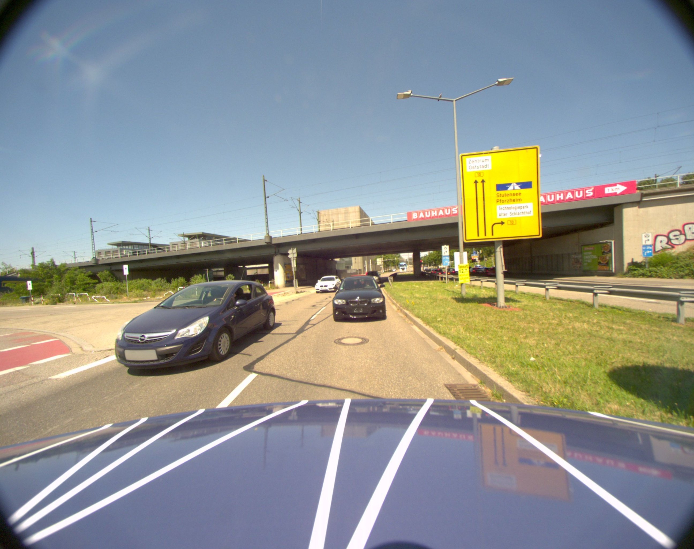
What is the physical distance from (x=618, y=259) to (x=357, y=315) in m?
26.5

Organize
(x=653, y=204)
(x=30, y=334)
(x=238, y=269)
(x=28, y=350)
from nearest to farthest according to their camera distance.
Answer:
(x=28, y=350) < (x=30, y=334) < (x=653, y=204) < (x=238, y=269)

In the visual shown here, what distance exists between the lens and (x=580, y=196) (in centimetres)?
2086

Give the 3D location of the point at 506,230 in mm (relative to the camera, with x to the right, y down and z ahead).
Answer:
(5278, -1562, 8140)

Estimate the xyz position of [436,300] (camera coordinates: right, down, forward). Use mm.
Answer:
(4044, 1060, 11260)

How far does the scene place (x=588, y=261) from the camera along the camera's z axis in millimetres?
23997

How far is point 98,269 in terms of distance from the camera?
52.9m

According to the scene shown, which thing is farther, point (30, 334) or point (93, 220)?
point (93, 220)

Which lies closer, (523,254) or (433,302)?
(433,302)

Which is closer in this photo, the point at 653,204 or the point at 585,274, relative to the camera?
the point at 653,204

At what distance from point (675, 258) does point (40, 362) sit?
109 feet

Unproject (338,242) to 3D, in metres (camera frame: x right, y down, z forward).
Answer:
(-1.36, -4.55, 31.70)

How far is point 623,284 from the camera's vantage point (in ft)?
58.3

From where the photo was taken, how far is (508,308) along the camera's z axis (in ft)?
28.6

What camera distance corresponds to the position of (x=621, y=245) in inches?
800

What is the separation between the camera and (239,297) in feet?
20.0

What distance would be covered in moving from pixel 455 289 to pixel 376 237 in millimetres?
14435

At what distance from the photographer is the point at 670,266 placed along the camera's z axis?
17.6 meters

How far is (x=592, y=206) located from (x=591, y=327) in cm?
2231

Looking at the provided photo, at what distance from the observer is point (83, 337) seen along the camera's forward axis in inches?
323

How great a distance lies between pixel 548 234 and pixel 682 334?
3165 centimetres

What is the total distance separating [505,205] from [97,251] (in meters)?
68.4

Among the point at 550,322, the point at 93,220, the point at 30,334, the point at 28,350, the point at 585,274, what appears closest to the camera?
the point at 550,322
